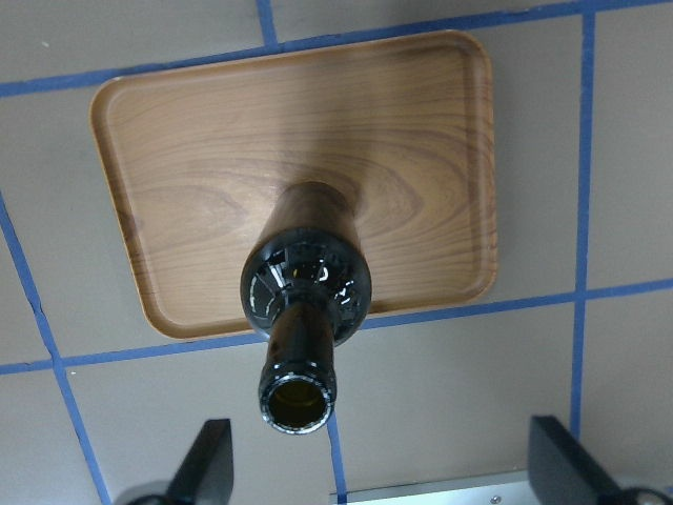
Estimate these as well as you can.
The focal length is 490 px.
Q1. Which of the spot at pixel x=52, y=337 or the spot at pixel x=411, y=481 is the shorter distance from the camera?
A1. spot at pixel x=52, y=337

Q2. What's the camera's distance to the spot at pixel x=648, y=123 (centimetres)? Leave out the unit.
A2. 39.7

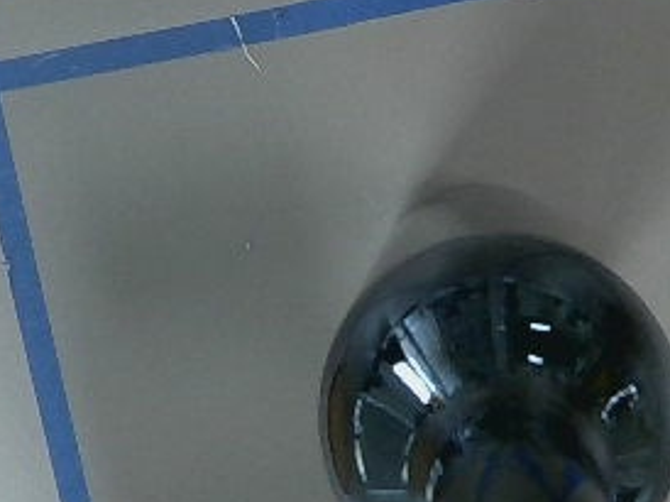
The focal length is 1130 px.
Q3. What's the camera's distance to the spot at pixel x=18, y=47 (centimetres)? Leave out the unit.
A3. 37.8

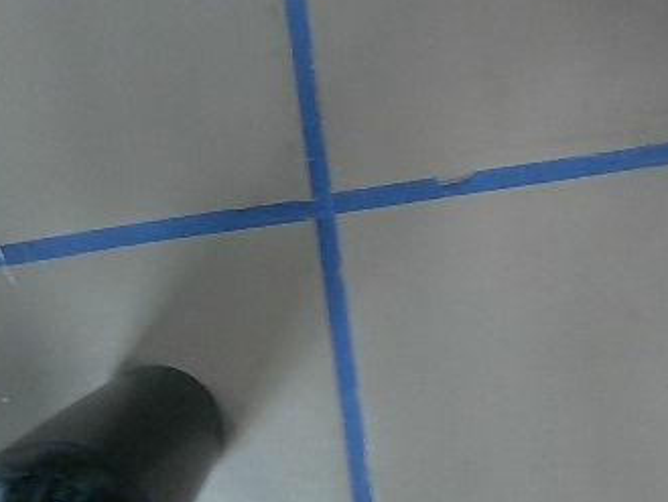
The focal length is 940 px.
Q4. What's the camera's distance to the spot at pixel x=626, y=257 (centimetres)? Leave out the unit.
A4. 43.4

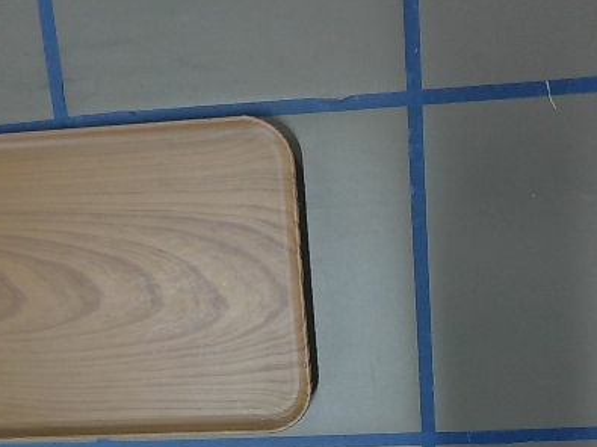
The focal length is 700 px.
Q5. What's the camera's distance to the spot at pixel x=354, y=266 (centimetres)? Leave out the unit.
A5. 48.4

